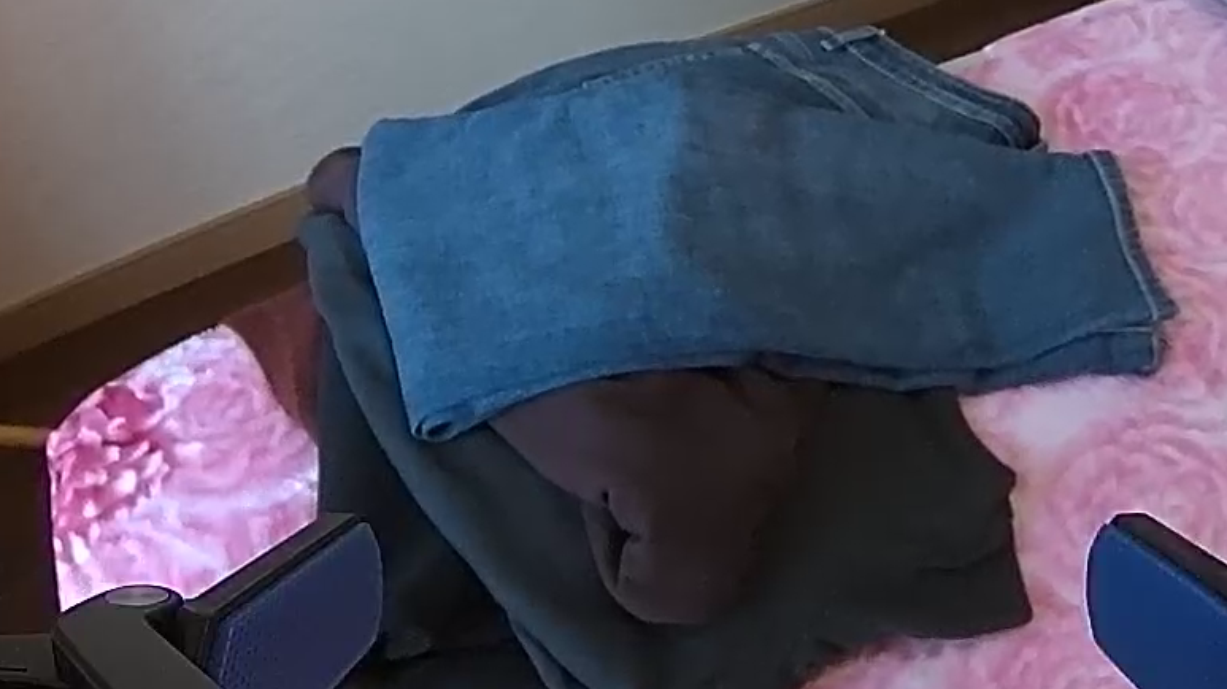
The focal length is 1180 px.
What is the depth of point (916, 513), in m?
0.508
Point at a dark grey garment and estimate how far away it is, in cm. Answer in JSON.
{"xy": [888, 535], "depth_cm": 50.0}
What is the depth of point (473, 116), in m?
0.666
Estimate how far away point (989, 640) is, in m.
0.471
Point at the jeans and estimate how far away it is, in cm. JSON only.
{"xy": [826, 207], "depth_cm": 60.7}
